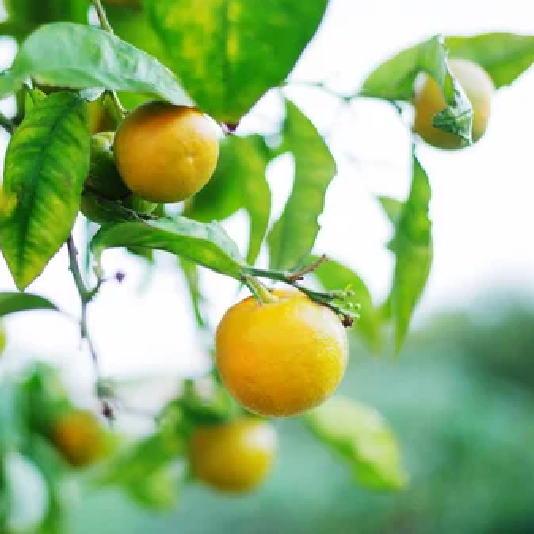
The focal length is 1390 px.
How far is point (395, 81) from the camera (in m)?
0.780
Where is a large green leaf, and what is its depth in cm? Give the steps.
Location: (86, 65)
Edges: (16, 59), (176, 78)
Apparent span = sqrt((176 - 16)^2 + (78 - 59)^2) = 161 px
Real span: about 6.7 cm
Depth = focal length * real span / apparent span = 1390 * 6.7 / 161 = 57.8 cm
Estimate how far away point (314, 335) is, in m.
0.668
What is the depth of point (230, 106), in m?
0.524
